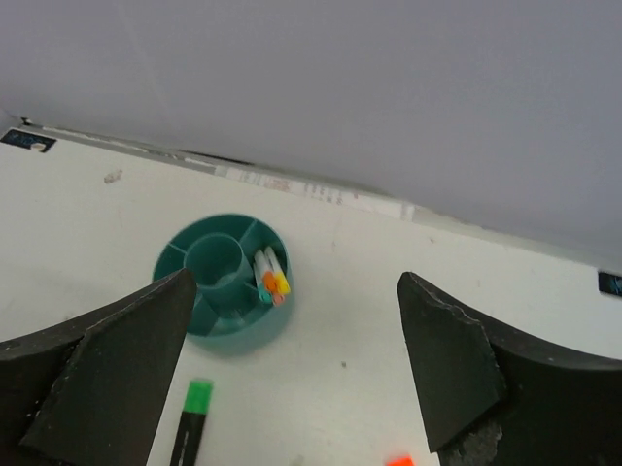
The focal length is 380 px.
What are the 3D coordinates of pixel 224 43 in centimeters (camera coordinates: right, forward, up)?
(-10.3, 44.9, 23.3)

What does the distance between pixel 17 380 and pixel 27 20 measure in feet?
2.156

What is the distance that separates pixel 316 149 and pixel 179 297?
0.451 meters

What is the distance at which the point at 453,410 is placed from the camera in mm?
94

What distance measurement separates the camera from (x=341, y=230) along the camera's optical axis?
535 mm

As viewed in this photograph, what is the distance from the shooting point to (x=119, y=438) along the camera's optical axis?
94 mm

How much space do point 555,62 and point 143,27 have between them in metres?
0.461

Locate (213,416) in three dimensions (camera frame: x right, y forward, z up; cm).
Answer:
(-10.9, 42.0, -19.8)

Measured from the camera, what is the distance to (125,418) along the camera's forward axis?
97 millimetres

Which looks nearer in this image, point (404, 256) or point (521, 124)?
point (521, 124)

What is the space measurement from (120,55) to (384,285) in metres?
0.478

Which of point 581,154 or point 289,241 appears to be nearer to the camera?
point 581,154

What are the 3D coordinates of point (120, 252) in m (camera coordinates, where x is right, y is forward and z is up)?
(-0.272, 0.541, -0.020)

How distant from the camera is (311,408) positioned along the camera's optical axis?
1.372 feet

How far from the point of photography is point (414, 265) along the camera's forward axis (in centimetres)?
50.0

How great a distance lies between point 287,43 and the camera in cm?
41.9

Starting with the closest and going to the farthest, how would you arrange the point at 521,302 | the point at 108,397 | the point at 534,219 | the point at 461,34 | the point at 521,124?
the point at 108,397 → the point at 461,34 → the point at 521,124 → the point at 521,302 → the point at 534,219

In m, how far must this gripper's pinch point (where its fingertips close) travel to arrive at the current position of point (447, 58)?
0.325

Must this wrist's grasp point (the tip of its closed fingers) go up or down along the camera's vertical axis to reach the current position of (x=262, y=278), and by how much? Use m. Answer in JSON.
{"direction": "down", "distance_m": 0.023}

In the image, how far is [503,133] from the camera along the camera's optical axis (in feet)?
1.374

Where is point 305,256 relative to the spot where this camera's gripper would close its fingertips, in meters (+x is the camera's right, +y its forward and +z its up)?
(-0.001, 0.367, -0.008)

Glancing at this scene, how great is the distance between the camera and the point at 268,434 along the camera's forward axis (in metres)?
0.407

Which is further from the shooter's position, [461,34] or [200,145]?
[200,145]

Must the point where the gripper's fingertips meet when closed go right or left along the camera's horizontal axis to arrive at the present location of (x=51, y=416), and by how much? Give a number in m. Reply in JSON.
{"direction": "left", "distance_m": 0.042}

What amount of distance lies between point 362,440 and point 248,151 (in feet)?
1.452

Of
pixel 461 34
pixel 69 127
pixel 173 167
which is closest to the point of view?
pixel 461 34

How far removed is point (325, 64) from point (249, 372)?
0.363 m
